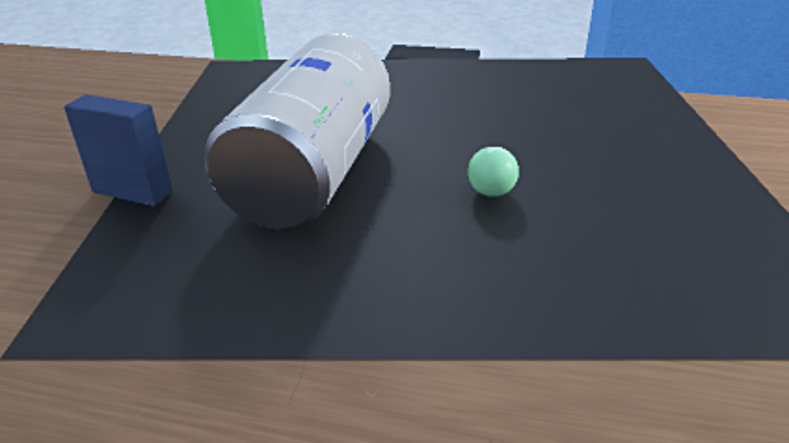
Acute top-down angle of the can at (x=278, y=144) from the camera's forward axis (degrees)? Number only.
15
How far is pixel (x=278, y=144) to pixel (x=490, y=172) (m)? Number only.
0.113
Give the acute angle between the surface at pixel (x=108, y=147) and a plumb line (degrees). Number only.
0
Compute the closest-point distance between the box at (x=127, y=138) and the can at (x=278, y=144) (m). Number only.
0.037
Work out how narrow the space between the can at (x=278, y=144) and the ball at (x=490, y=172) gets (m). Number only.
0.060
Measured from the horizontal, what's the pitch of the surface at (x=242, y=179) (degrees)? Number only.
90
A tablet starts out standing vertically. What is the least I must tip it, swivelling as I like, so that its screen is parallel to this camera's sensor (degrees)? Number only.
37
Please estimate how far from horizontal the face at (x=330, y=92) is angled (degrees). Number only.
36
